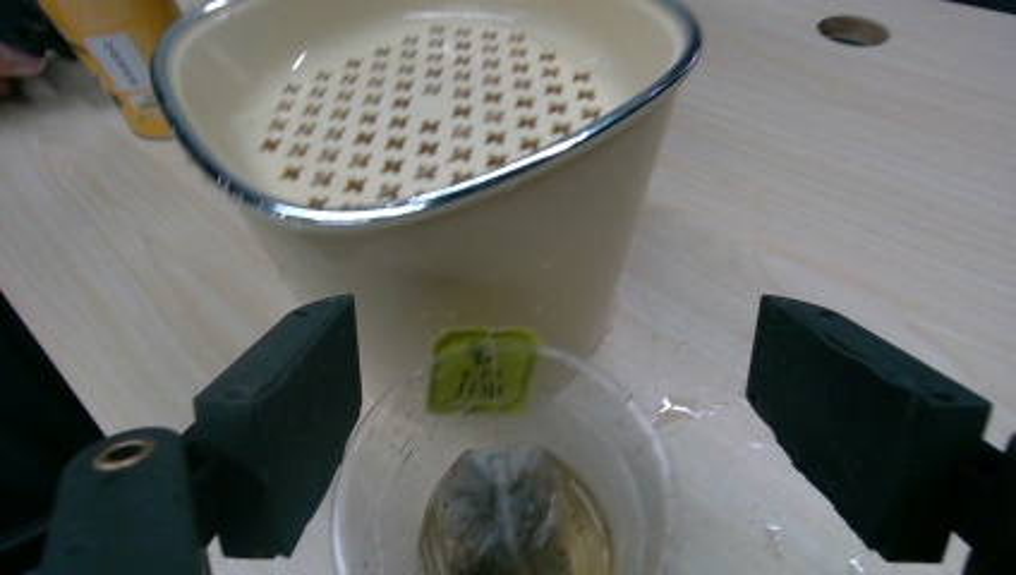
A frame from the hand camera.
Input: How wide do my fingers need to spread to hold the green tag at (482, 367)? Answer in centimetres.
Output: 2.6 centimetres
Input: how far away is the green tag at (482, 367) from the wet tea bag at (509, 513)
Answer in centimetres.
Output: 4.5 centimetres
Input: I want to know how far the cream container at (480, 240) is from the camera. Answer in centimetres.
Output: 12.8 centimetres
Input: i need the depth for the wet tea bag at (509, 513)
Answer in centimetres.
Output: 14.6 centimetres
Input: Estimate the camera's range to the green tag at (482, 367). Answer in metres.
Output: 0.133 metres
